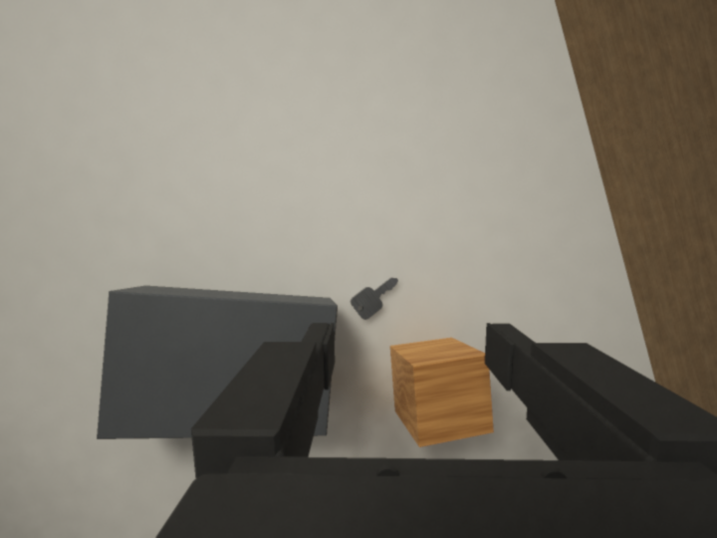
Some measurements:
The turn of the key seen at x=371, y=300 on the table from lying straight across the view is 37°.
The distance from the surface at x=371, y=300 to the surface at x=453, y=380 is 2.9 in.
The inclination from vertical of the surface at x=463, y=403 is 90°.
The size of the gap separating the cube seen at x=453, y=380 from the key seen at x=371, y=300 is 1.0 in.
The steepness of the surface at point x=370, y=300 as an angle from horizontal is 0°.
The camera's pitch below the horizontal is 79°.
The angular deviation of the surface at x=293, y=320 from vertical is 90°.
